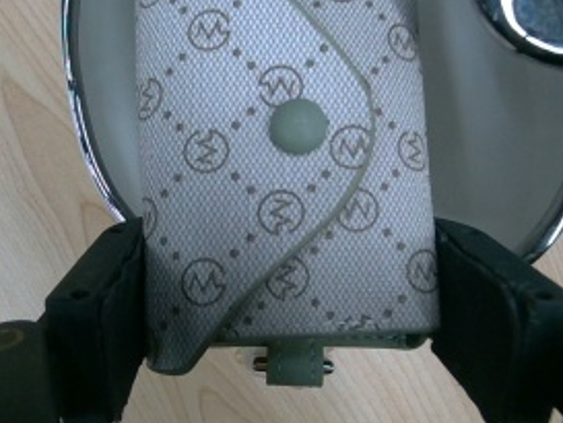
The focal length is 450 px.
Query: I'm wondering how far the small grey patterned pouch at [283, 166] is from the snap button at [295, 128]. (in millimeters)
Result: 7 mm.
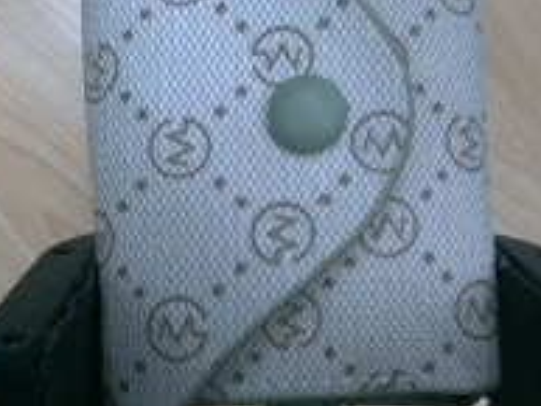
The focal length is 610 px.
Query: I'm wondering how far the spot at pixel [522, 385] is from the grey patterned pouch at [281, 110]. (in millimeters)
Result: 49 mm.
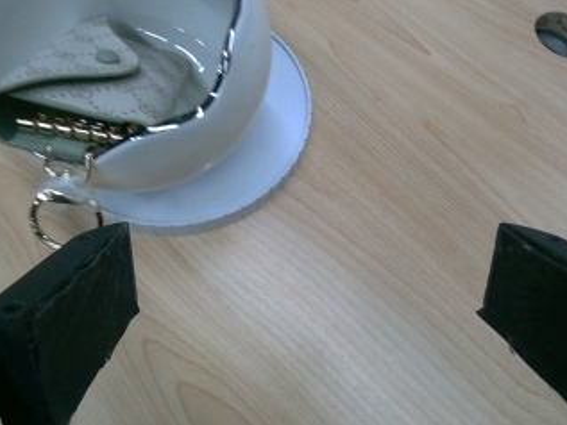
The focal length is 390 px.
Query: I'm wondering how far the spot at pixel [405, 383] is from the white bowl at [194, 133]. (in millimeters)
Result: 165 mm.
